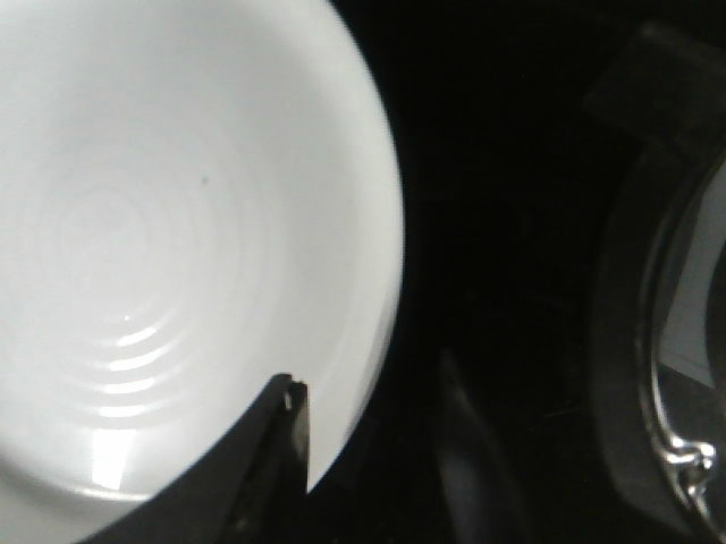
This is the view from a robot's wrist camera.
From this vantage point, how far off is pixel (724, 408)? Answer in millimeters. 134
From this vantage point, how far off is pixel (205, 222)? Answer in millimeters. 154
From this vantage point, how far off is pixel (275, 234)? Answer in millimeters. 150
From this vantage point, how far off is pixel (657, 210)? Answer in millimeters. 136
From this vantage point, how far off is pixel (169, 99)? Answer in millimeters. 154
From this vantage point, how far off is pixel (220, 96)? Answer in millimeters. 151
